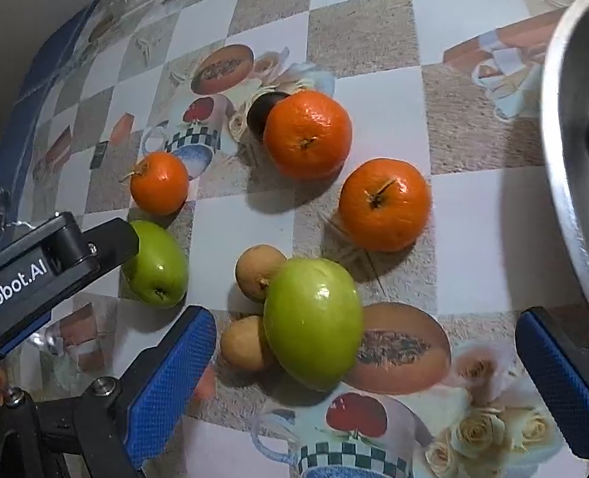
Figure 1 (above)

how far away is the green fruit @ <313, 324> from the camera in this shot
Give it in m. 0.127
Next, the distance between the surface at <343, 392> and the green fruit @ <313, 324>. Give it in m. 0.045
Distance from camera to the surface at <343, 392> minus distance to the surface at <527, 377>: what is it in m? 0.032
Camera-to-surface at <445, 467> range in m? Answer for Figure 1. 0.122
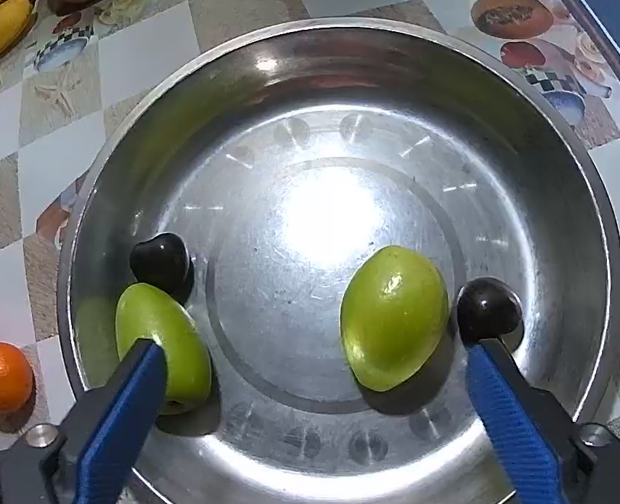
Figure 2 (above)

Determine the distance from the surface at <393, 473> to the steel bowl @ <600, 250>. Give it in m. 0.122
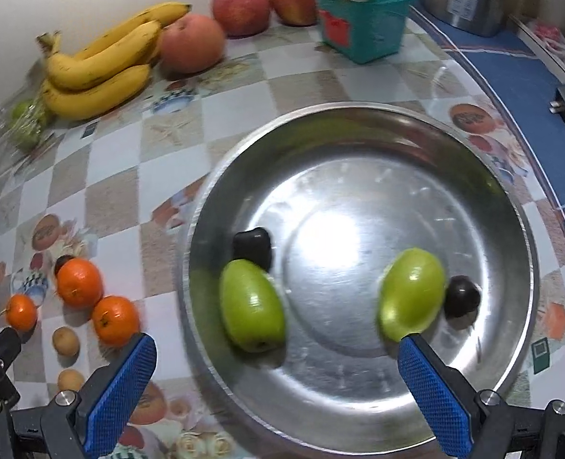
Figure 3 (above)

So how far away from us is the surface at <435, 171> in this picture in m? 0.200
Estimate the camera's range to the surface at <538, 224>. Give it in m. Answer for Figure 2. 0.177
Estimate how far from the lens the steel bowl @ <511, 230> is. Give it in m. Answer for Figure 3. 0.158
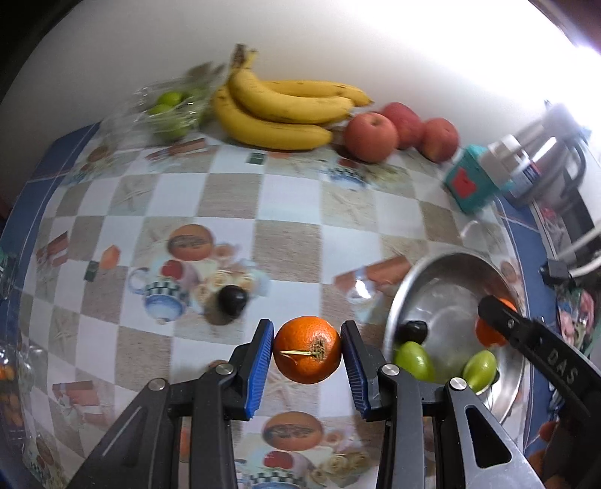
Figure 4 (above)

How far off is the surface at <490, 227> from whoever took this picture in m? 0.292
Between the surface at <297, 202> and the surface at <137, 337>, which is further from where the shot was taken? surface at <297, 202>
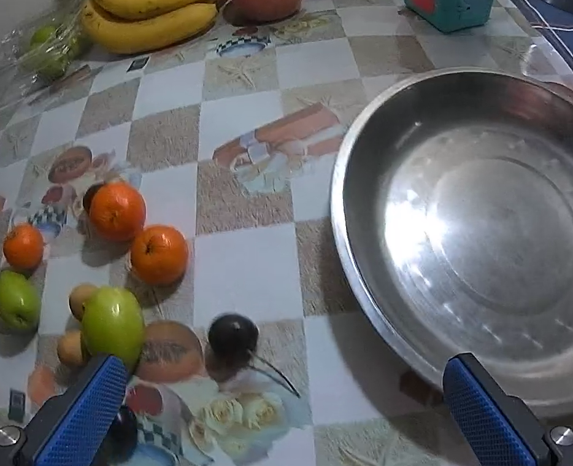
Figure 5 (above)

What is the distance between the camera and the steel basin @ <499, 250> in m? 0.208
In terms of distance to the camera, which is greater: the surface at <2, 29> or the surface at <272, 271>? surface at <2, 29>
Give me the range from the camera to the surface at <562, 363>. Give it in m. 0.165
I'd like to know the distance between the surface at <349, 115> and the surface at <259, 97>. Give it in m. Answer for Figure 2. 0.045
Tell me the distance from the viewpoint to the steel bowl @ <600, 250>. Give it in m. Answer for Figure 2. 0.149
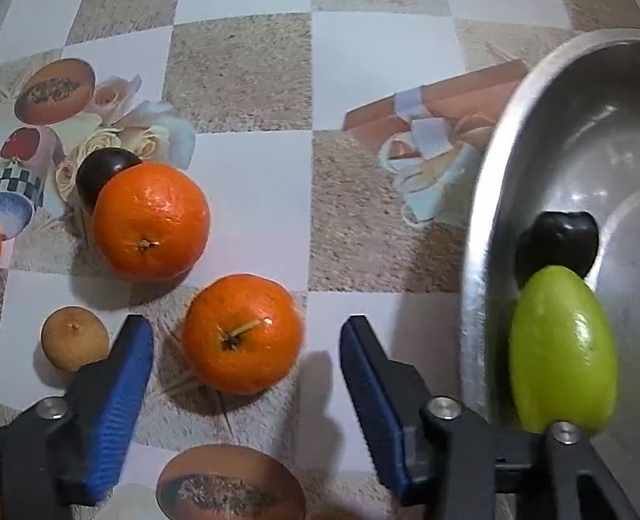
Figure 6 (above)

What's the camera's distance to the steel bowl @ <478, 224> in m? 0.118
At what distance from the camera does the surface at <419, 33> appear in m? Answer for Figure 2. 0.181
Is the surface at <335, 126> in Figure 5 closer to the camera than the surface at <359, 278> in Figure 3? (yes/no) No
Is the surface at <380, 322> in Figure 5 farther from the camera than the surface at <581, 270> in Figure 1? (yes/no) Yes
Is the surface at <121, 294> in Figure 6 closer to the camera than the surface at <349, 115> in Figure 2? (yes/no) Yes
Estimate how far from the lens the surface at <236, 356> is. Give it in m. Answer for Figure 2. 0.190
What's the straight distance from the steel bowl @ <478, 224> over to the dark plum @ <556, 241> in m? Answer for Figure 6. 0.035
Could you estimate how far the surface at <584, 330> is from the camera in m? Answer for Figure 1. 0.108
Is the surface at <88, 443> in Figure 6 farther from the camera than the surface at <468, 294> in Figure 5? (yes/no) No
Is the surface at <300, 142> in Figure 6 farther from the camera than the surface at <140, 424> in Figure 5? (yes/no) No
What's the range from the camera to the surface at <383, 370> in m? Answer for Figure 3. 0.162
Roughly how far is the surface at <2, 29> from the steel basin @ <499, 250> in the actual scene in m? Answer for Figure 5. 0.703
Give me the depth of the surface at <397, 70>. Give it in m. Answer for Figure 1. 0.167
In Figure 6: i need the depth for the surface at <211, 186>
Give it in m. 0.159
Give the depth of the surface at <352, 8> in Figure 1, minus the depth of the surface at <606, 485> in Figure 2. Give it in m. 0.134
